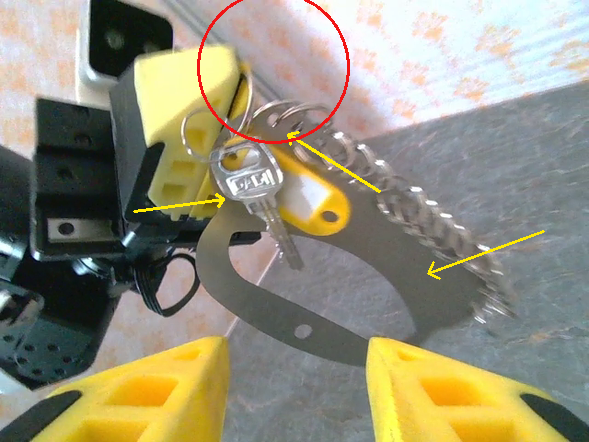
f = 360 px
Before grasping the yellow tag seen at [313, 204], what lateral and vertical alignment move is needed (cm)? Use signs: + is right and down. 0.5, -1.9
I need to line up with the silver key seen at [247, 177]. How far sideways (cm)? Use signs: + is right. -1.8
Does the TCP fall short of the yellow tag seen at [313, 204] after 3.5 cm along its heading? Yes.
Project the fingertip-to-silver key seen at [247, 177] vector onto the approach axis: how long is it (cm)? 5.1
